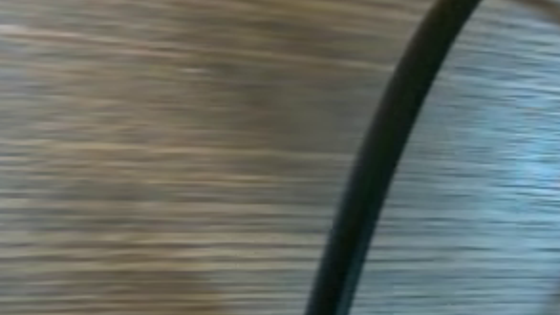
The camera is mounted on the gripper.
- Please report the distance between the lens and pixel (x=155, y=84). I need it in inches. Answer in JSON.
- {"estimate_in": 3.6}
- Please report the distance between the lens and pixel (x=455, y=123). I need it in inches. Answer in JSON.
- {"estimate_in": 4.2}
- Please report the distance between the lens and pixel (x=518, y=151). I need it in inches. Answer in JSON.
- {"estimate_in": 4.4}
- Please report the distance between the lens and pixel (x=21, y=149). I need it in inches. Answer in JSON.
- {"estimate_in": 3.4}
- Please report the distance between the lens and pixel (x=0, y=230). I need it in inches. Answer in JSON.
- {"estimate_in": 3.4}
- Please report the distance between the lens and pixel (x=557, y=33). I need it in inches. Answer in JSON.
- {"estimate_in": 4.3}
